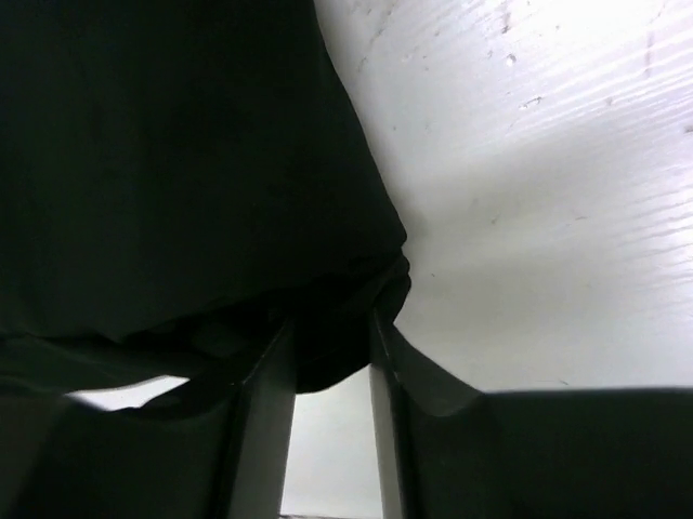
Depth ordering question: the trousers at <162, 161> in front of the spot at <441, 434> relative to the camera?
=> No.
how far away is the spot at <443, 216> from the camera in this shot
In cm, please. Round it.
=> Approximately 16 centimetres.
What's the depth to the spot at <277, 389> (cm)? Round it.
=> Approximately 10 centimetres.
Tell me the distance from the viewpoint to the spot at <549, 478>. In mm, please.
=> Approximately 29 millimetres.
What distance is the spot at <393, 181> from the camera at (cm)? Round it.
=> Approximately 16 centimetres.
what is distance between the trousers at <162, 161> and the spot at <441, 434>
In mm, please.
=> Approximately 176 millimetres.
